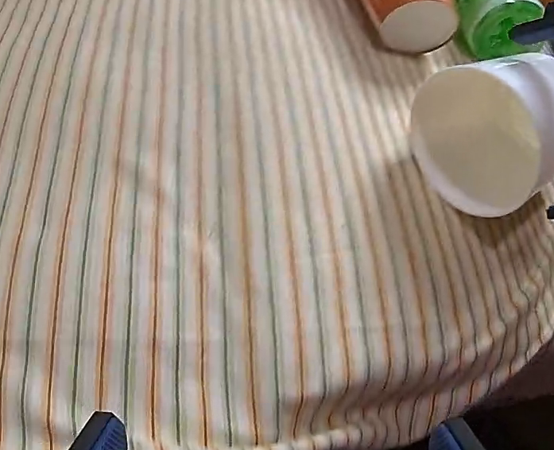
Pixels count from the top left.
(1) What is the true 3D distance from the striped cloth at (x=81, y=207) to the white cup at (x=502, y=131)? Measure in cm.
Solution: 17.9 cm
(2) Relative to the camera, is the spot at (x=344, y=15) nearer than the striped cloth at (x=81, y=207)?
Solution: No
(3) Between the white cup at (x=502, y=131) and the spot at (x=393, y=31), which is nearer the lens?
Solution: The white cup at (x=502, y=131)
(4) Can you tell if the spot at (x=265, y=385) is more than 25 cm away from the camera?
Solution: No
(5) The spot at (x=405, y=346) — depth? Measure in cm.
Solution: 19.3 cm
